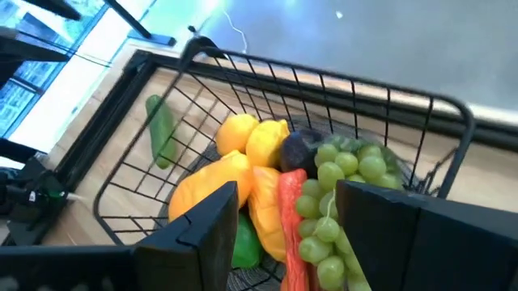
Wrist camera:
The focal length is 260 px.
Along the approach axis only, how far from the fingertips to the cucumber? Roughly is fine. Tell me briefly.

Roughly 13 in ahead of the tips.

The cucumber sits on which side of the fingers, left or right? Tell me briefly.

Pretty sure it's left.

